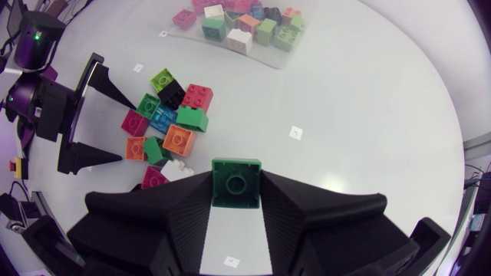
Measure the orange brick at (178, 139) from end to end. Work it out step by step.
Physical span ≈ 3.1 cm
Endpoints: (174, 152), (183, 129)
Span in the image = √((183 − 174)² + (152 − 129)²) = 25 px
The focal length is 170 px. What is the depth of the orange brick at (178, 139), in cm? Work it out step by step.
Distance = focal length × physical span / span in the image = 170 × 3.1 / 25 = 21.1 cm
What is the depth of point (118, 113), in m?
0.241
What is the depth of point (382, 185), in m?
0.195
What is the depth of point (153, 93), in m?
0.245
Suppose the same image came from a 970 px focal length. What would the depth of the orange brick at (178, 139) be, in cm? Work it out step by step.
Distance = focal length × physical span / span in the image = 970 × 3.1 / 25 = 120.3 cm
